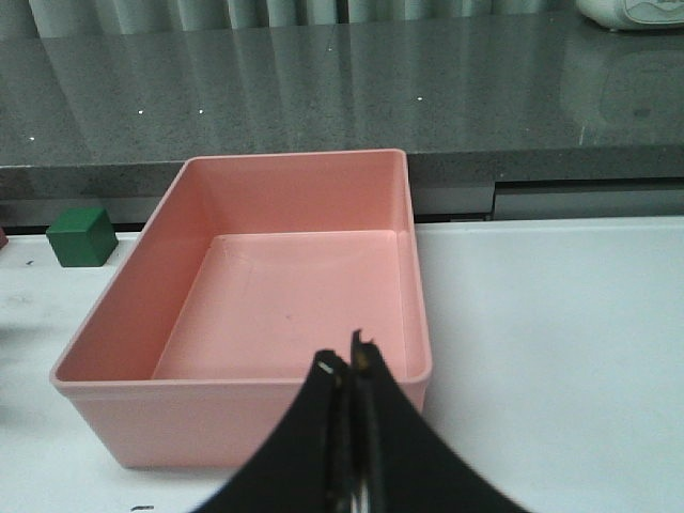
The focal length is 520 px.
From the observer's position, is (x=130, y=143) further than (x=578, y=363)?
Yes

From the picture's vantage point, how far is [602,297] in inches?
20.05

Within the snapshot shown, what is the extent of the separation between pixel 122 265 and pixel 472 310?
1.040 ft

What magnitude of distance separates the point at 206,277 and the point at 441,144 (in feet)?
0.981

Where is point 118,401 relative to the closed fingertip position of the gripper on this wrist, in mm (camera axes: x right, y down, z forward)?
(-143, 68, 219)

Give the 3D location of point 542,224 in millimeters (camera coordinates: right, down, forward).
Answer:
(237, -22, 615)

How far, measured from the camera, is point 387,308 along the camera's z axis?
1.673 feet

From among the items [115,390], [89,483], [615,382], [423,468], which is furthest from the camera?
[615,382]

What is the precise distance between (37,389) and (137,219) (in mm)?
246

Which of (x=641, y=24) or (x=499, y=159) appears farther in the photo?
(x=641, y=24)

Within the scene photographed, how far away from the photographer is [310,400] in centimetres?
9.0

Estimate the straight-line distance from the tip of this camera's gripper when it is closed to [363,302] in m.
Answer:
0.403

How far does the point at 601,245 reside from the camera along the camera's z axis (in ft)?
1.894

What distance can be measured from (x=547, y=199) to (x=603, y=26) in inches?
19.30

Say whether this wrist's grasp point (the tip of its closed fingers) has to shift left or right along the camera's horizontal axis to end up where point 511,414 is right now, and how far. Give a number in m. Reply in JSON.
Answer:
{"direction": "right", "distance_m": 0.131}

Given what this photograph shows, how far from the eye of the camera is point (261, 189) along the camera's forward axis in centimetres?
59.3

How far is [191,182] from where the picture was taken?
57.4 centimetres

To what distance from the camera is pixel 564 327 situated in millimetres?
481

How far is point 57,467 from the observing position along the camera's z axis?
0.398 m

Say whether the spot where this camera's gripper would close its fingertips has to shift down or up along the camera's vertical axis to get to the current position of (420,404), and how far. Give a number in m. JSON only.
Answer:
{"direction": "down", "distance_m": 0.069}

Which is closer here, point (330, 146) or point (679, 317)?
point (679, 317)

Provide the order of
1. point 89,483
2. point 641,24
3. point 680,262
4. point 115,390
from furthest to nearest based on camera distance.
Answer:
point 641,24, point 680,262, point 89,483, point 115,390

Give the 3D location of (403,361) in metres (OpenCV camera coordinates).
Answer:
(0.056, 0.101, 0.452)

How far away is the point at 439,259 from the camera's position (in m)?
0.574

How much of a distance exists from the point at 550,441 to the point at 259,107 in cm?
54.6

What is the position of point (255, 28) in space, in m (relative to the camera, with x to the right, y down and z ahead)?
(-0.174, -0.454, 1.114)

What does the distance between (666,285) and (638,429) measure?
18.6 cm
